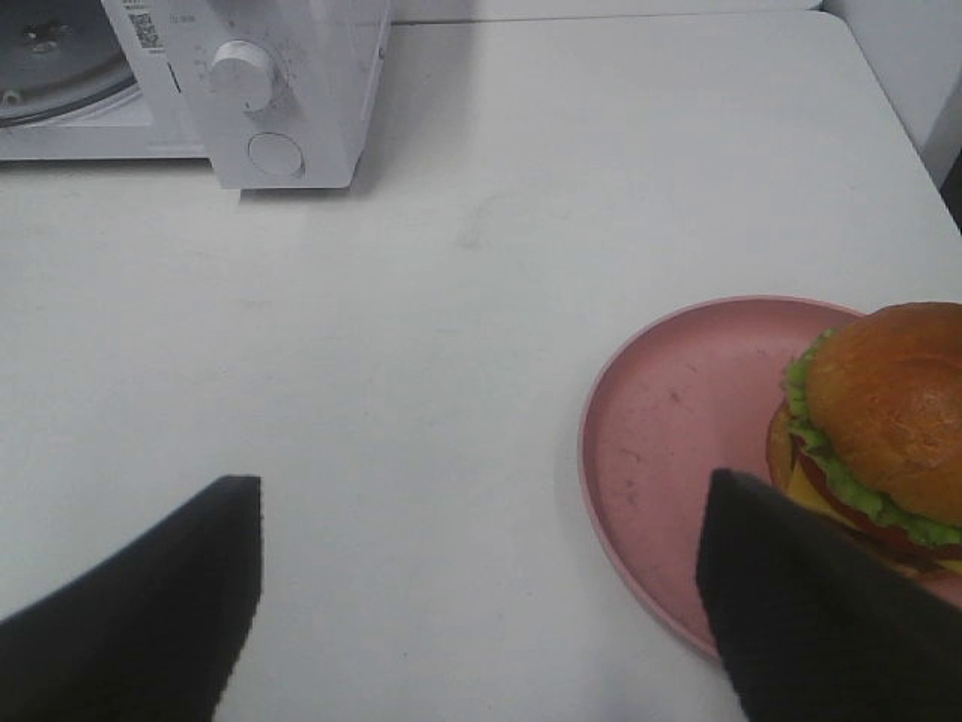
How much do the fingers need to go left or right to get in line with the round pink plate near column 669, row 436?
0.102 m right.
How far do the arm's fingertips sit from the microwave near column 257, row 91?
0.392 m.
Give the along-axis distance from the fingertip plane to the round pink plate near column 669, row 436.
0.238 m.
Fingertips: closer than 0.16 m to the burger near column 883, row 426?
No.
